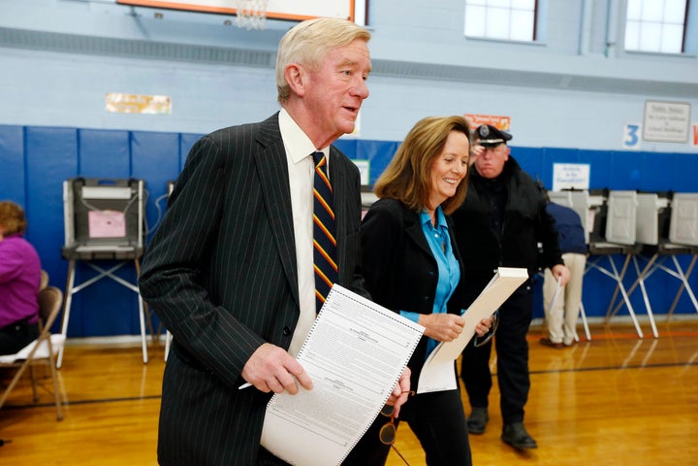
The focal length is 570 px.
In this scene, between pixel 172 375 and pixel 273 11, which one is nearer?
pixel 172 375

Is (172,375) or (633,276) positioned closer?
(172,375)

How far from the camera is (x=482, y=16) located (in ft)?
21.3

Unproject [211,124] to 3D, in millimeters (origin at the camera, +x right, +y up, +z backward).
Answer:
(-1385, 1091, -5742)

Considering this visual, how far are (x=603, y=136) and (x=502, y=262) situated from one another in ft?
14.2

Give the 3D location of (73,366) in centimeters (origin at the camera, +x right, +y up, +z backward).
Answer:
(-227, -110, -469)

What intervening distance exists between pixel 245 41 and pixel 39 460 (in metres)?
4.00

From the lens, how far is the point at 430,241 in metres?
2.00

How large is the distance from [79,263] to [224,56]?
7.90ft

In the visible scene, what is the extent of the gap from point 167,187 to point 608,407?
13.5ft

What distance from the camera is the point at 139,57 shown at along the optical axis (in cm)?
547

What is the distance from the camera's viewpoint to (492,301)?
187 cm

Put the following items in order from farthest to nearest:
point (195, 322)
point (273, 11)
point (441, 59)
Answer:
point (441, 59), point (273, 11), point (195, 322)

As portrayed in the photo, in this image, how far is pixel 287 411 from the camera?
1.12 m

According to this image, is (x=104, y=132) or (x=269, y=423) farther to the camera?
(x=104, y=132)

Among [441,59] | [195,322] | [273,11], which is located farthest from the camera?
[441,59]

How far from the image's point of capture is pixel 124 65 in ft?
17.9

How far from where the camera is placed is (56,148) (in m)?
5.16

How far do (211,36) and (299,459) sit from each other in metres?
5.00

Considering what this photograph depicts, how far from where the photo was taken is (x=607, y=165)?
6.57m

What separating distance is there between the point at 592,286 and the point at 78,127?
18.8ft

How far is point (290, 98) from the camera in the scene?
125 centimetres

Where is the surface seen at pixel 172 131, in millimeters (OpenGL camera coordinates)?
(-1741, 997, -5598)
